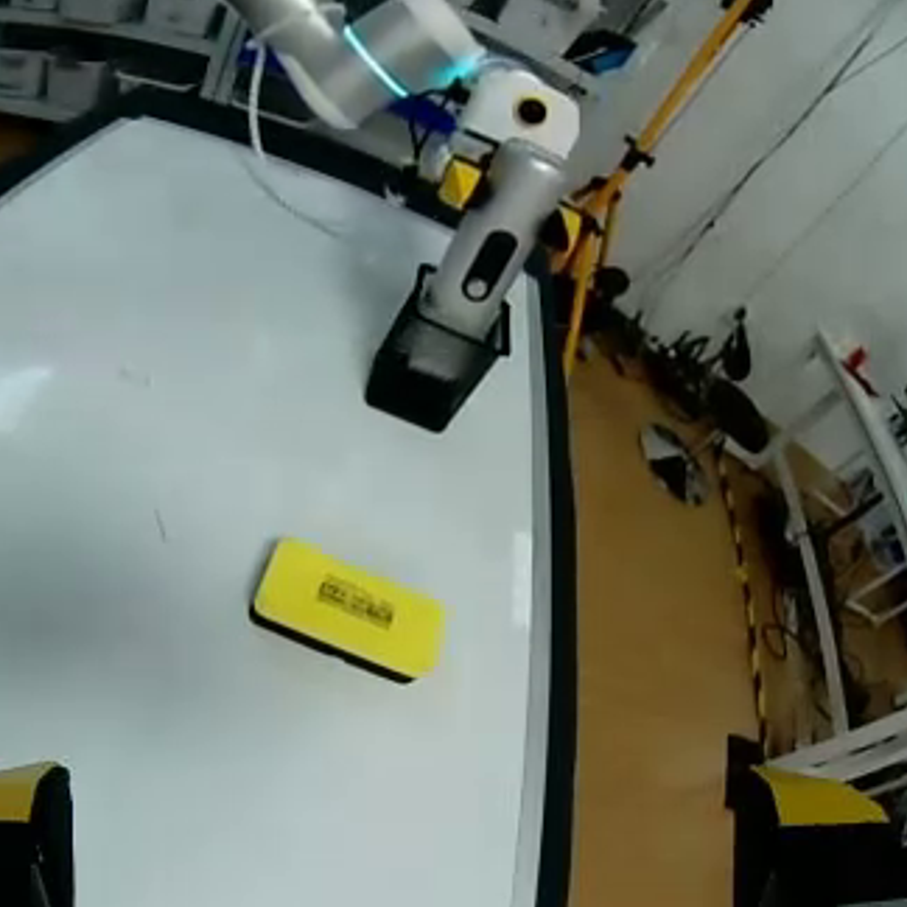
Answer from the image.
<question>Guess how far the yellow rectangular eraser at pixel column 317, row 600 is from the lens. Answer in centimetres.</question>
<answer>Depth: 32.8 cm.</answer>
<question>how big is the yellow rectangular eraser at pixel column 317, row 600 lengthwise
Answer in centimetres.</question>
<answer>About 11.0 cm, I think.</answer>
